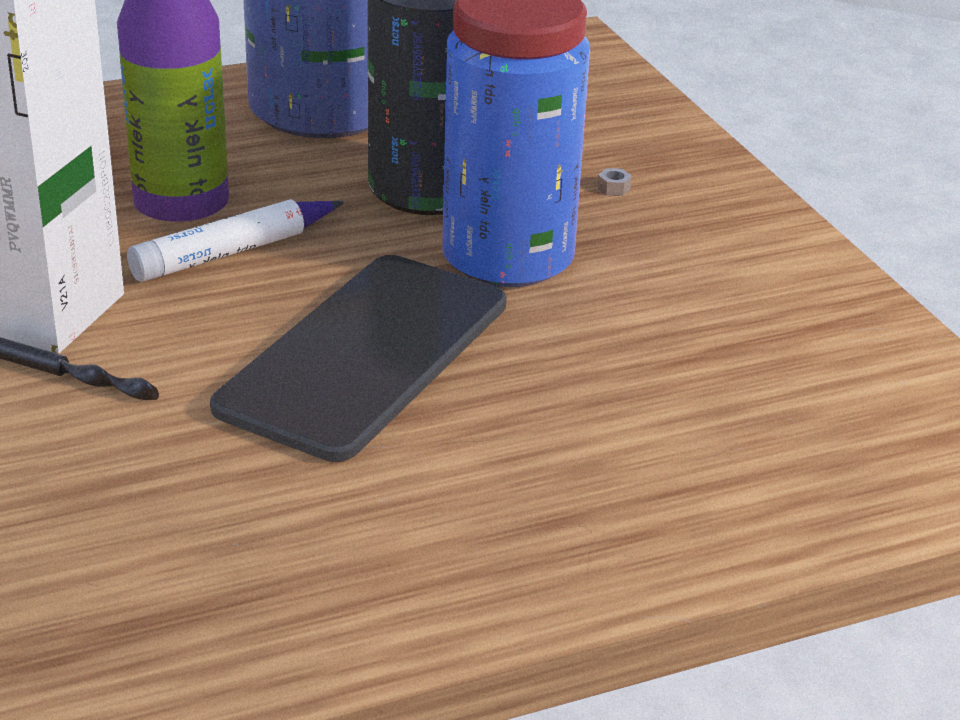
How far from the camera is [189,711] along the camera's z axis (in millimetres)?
607

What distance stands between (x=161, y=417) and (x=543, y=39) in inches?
9.53

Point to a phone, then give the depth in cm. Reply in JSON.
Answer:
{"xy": [358, 357], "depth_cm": 78.1}

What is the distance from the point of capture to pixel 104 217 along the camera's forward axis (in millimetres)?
798

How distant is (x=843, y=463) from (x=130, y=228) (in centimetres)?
38.8

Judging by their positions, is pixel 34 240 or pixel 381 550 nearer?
pixel 381 550

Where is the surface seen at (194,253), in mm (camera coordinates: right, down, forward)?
(-142, -53, 846)

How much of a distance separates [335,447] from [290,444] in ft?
0.072

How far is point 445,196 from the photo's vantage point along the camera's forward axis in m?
0.845

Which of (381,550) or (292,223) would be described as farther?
(292,223)

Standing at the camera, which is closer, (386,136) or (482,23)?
(482,23)

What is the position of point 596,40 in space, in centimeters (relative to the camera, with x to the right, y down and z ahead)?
(7.6, -20.8, 110.7)

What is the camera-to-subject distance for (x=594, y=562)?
680mm

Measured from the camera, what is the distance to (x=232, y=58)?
315.8 cm

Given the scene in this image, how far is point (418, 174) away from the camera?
891 millimetres

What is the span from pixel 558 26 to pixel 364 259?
166mm

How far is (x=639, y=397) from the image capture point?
30.55 inches

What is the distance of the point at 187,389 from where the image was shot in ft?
2.524
